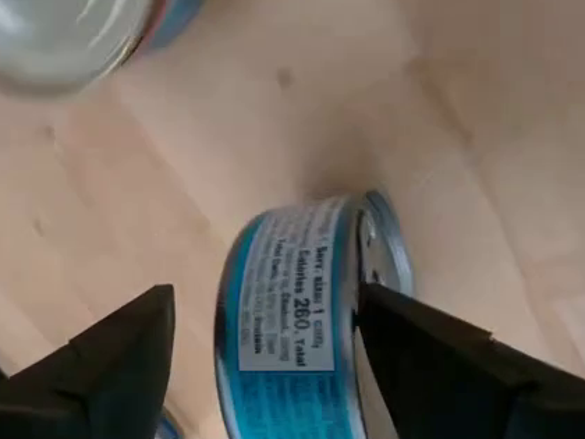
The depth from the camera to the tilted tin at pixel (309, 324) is 9 cm.
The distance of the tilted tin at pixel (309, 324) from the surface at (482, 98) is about 8 cm.
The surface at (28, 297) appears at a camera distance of 23 cm.
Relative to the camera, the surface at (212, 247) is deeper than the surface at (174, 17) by 5 cm.
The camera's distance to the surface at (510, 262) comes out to 15 cm.
